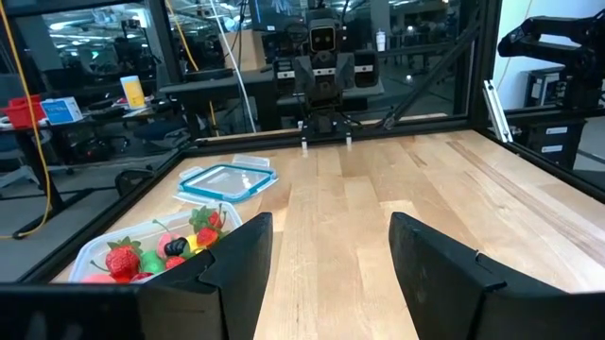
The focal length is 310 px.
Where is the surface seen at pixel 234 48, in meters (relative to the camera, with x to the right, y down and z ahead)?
(-0.267, -0.471, 1.154)

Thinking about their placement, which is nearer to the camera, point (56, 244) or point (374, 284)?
point (374, 284)

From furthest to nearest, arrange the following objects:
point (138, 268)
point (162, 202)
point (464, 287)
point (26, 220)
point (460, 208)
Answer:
point (26, 220) → point (162, 202) → point (460, 208) → point (138, 268) → point (464, 287)

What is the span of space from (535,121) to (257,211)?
68.7 cm

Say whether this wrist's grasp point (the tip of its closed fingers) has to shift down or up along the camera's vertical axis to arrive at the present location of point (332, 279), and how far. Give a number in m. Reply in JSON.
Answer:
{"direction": "down", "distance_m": 0.095}

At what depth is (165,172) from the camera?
2.230ft

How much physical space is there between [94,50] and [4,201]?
5.478ft

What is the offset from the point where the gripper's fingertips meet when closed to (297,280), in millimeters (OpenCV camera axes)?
(-19, 97, 223)

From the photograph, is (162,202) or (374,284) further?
(162,202)

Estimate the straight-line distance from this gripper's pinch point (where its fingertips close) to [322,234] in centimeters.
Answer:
30.2

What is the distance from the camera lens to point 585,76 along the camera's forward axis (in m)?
0.69

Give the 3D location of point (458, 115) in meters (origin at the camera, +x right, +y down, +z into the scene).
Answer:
(0.384, -0.145, 0.766)

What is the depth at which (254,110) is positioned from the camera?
108.1 cm

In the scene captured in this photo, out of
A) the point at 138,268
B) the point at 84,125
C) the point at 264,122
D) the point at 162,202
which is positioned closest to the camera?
the point at 138,268

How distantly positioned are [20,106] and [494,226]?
264.3cm

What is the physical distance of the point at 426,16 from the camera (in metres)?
3.13

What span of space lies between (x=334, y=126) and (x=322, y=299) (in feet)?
1.67

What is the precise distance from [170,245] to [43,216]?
2871mm

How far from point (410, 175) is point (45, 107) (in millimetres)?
2257

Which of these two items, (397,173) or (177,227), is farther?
(397,173)

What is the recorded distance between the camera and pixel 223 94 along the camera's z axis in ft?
3.46

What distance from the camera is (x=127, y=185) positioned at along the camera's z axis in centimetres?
62.1

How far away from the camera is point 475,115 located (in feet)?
2.34

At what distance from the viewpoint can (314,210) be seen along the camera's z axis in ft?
1.54

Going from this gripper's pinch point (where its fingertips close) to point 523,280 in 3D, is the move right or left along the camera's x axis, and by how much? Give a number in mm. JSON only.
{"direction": "right", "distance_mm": 33}

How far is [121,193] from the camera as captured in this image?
2.031 feet

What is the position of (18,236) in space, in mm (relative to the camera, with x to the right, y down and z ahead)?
(-2071, 458, 2187)
